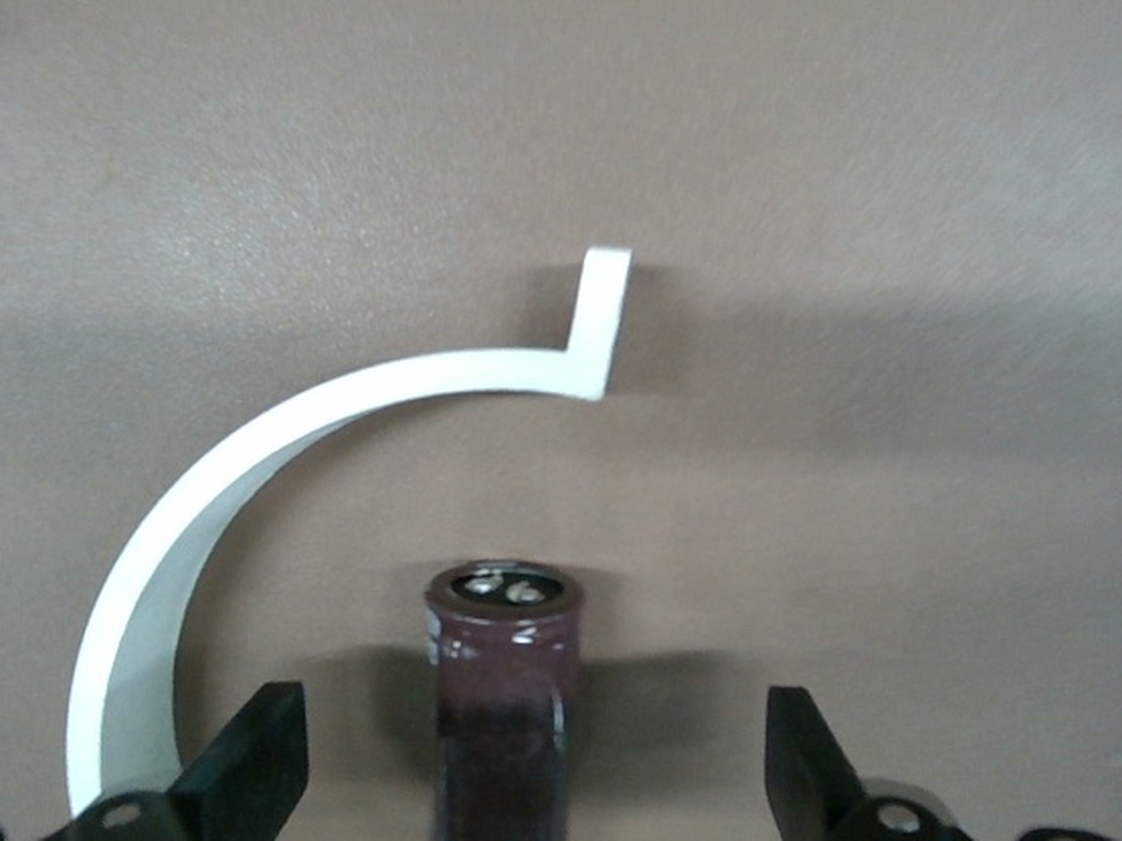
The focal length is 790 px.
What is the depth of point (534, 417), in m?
0.16
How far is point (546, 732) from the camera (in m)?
0.14
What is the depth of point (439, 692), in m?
0.14
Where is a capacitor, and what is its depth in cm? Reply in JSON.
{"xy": [502, 730], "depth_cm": 13.7}
